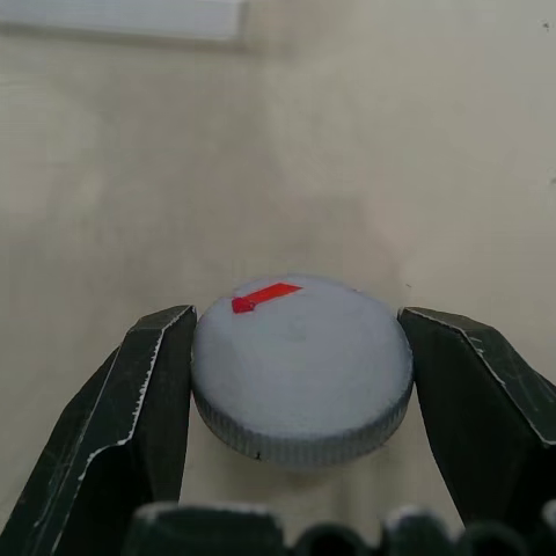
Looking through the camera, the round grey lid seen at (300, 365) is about 8.6 centimeters away.
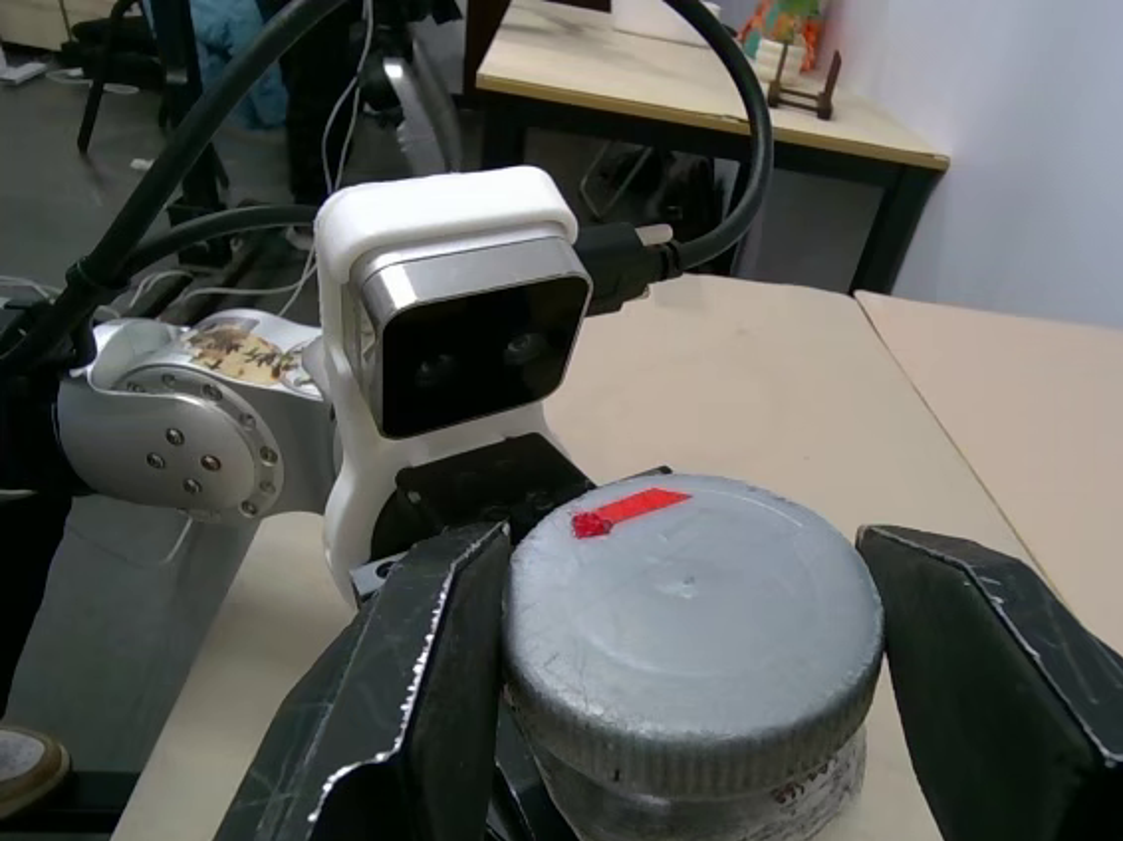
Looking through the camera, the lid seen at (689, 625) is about 9.1 centimeters away.
